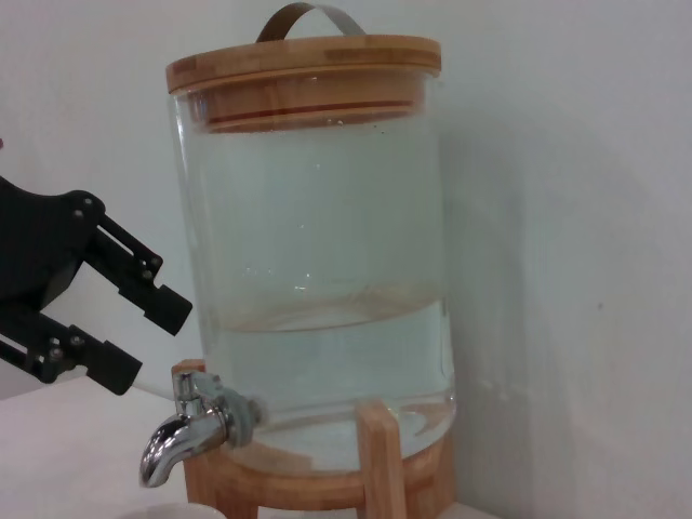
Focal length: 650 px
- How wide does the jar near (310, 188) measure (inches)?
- 5.6 inches
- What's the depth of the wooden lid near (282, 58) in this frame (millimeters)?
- 300 millimeters
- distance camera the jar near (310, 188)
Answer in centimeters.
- 32.7 centimeters
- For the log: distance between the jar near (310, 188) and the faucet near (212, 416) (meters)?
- 0.130 meters
